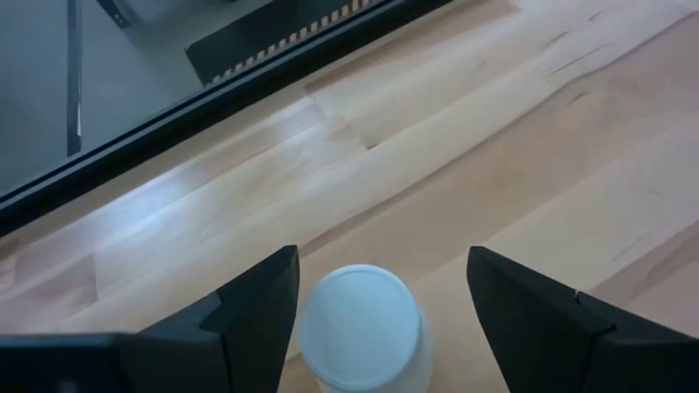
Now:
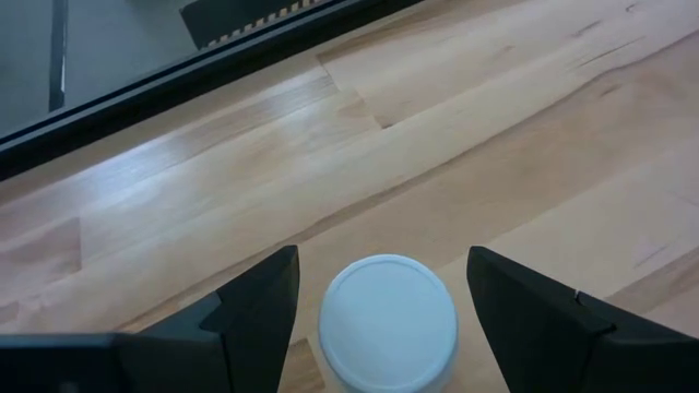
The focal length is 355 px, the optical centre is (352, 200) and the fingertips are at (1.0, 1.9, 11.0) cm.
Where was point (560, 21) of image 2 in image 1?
[529, 35]
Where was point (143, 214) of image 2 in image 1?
[154, 245]
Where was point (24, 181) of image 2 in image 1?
[45, 223]
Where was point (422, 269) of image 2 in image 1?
[392, 278]
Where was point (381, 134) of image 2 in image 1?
[368, 154]
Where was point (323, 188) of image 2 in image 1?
[316, 208]
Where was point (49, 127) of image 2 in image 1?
[67, 171]
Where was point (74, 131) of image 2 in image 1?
[91, 172]
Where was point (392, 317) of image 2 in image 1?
[361, 320]
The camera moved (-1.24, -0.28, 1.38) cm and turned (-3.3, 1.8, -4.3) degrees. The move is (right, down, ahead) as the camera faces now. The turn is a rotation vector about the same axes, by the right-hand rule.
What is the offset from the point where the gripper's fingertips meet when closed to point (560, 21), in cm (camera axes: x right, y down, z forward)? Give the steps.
Match in image 1: (529, 35)
Lens distortion: small
Without the rotation = (529, 35) rotated by (3.3, -1.8, 4.3) degrees = (533, 26)
Parallax in x = 533 - 560 = -27 px
Pixels from centre = 533 - 352 = 181 px
Depth = (focal length * move right - pixels from centre * move ahead) / parallax = (355 * (-1.24) - 181 * 1.38) / (-27) = (-440.2 - 249.78) / (-27) = -689.98 / (-27) = 25.6 cm
Right of the camera ~ 15.2 cm
Down from the camera ~ -13.1 cm
From the fingertips = (right, down, depth) - fingertips = (15.2, -13.1, 25.6) - (1.0, 1.9, 11.0) = (14.2, -15.0, 14.6) cm
Between the fingers? no
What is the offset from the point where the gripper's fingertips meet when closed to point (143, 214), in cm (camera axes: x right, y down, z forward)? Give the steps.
Match in image 1: (154, 245)
Lens distortion: small
Without the rotation = (154, 245) rotated by (3.3, -1.8, 4.3) degrees = (138, 209)
Parallax in x = 138 - 143 = -5 px, too small to triangulate
Depth by eye ~ 20.8 cm
Right of the camera ~ -12.4 cm
Down from the camera ~ 0.8 cm
From the fingertips = (right, down, depth) - fingertips = (-12.4, 0.8, 20.8) - (1.0, 1.9, 11.0) = (-13.4, -1.1, 9.8) cm
Between the fingers? no
